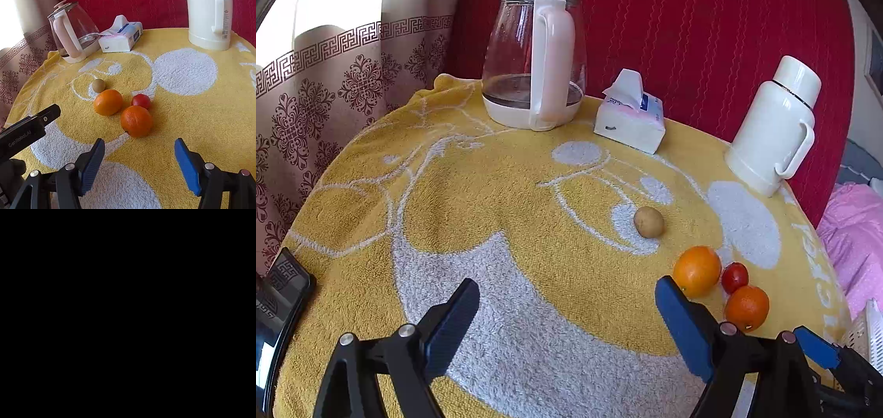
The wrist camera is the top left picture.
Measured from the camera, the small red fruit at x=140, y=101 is 0.181 meters away.
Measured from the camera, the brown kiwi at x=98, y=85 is 0.237 meters away.
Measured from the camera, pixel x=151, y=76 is 0.236 meters away.
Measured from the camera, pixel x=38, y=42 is 0.614 meters away.
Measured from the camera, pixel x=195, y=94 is 0.187 meters away.
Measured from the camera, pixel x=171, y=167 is 0.131 meters away.
